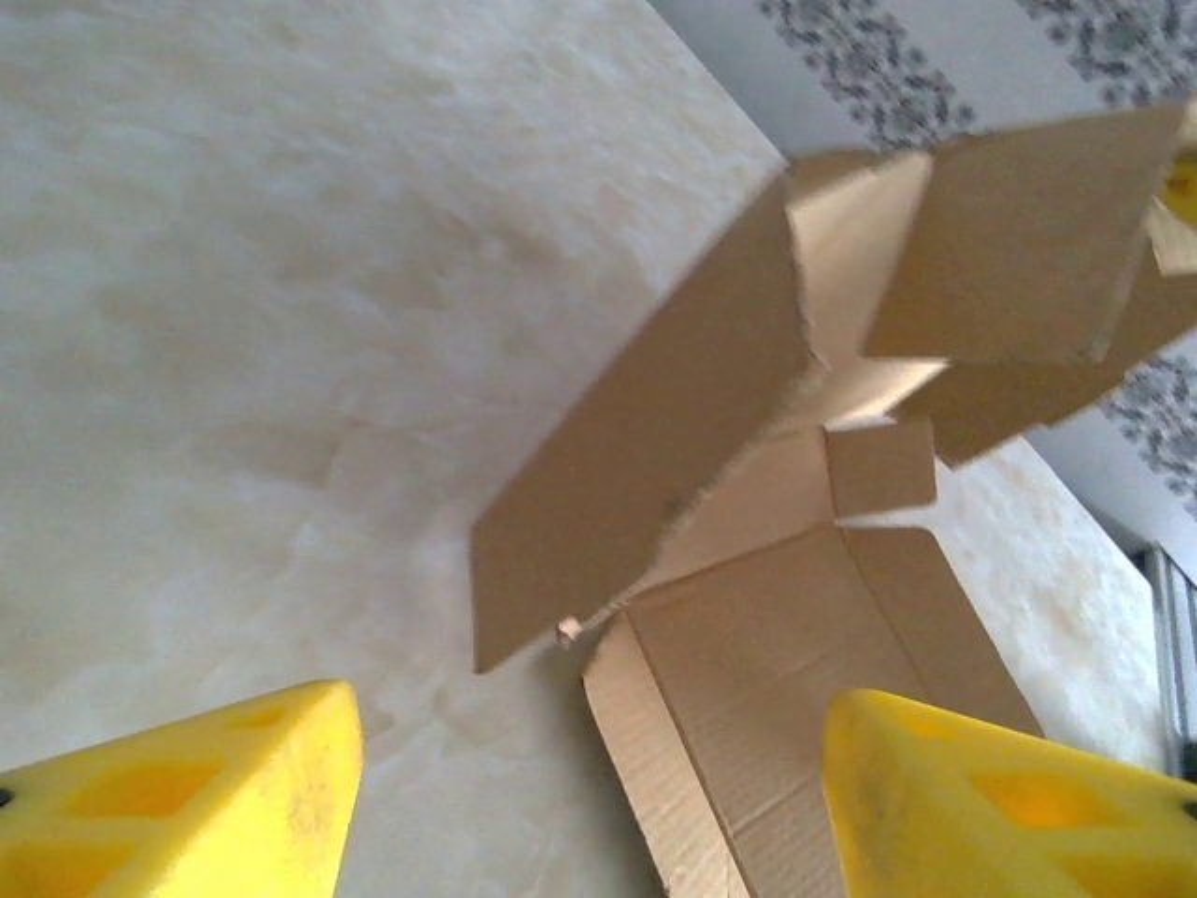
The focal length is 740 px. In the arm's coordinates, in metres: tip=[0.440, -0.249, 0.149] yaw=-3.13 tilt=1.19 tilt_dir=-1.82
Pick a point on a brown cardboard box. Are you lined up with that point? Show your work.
Brown cardboard box: pixel (692, 434)
Where the gripper would land if lowered vertically: (302, 860)
Gap right in the picture ~ 0.032 m
Gap up in the picture ~ 0.069 m
Picture right, in the arm's axes = (cos(yaw), sin(yaw)) = (cos(-3.13), sin(-3.13)) = (-1.000, -0.012)
Picture up, in the arm's axes = (-sin(yaw), cos(yaw)) = (0.012, -1.000)
Move = gap right * picture right + gap up * picture up = 0.032 * (-1.000, -0.012) + 0.069 * (0.012, -1.000) = (-0.031, -0.069) m
Goal = tip + move = (0.440, -0.249) + (-0.031, -0.069) = (0.409, -0.318) m
Length of the move = sqrt((-0.031)**2 + (-0.069)**2) = 0.076 m
Lined up (within 0.02 m)? 0.076 >= 0.02, so no
